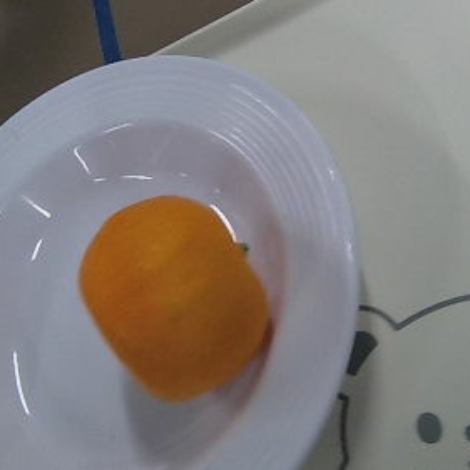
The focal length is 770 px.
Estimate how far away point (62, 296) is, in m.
0.327
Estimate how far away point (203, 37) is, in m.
0.372
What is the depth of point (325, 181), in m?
0.262
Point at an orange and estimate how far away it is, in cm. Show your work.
Position in the image: (173, 291)
Endpoints: (130, 206), (219, 384)
Size in the image = √((219 - 130)² + (384 - 206)²) = 199 px
Actual size ≈ 6.7 cm
Depth = focal length · actual size / size in the image = 770 · 6.7 / 199 = 25.9 cm
